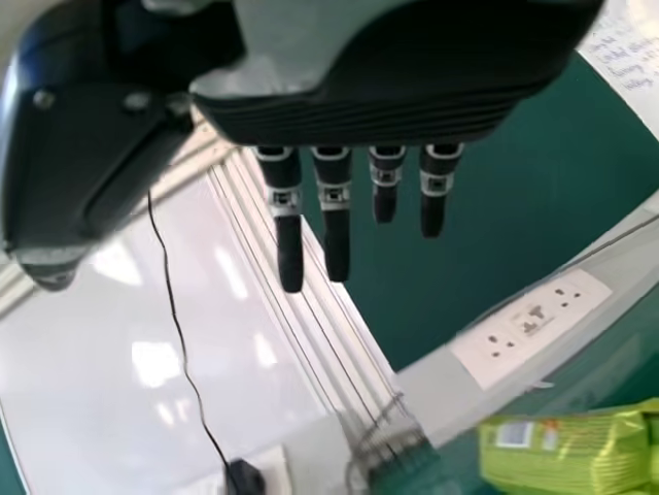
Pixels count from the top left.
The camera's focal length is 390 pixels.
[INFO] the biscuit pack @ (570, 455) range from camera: 5.5 in
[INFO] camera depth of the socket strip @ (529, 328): 19.4 in
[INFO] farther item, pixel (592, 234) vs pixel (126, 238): pixel (126, 238)
